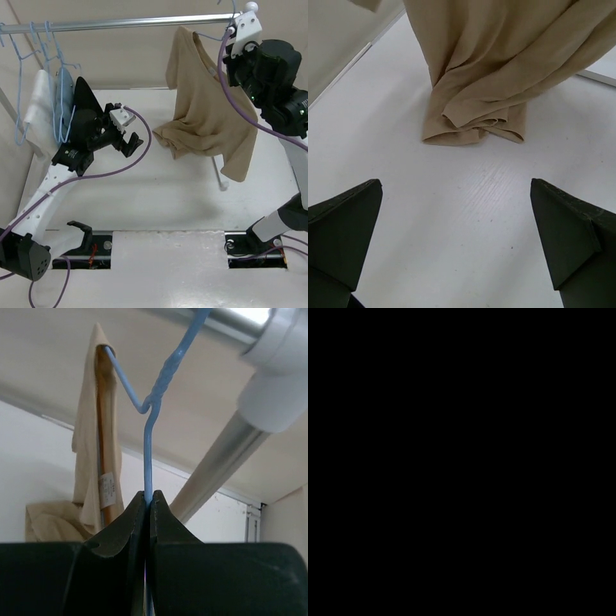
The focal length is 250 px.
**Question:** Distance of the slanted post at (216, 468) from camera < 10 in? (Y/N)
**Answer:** Y

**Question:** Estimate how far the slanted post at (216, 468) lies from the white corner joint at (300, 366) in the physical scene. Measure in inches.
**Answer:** 2.8 in

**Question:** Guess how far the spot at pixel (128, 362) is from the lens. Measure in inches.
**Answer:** 22.0 in

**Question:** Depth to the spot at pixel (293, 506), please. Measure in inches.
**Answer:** 28.5 in

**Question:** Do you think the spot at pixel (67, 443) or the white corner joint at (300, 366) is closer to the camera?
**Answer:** The white corner joint at (300, 366)

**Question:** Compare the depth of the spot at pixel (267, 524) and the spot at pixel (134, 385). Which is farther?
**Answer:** The spot at pixel (267, 524)

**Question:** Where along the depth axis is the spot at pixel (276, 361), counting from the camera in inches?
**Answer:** 3.3 in

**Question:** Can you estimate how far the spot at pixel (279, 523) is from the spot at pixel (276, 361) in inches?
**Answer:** 30.7 in

